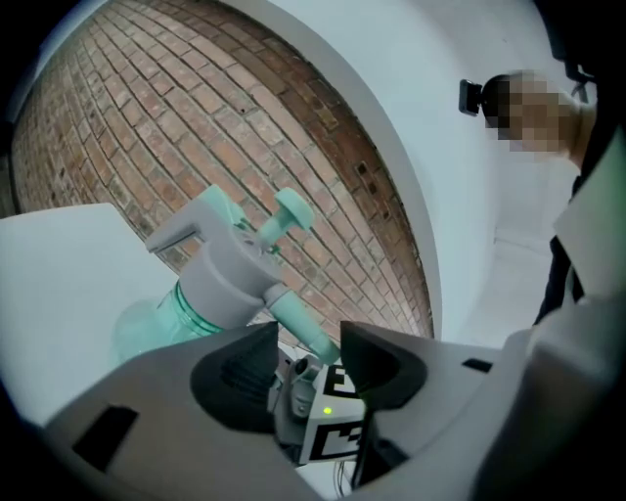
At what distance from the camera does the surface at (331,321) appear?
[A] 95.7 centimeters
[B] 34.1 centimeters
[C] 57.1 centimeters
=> [C]
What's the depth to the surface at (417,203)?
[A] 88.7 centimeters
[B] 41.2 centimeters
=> [B]
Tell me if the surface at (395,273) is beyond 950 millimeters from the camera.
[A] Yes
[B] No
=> [B]
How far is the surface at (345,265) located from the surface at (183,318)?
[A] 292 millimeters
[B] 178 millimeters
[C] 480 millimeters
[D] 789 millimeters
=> [C]
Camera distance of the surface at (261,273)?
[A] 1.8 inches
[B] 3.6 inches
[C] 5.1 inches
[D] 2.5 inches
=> [B]
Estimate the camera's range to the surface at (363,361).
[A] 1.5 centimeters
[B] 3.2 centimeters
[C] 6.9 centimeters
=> [C]
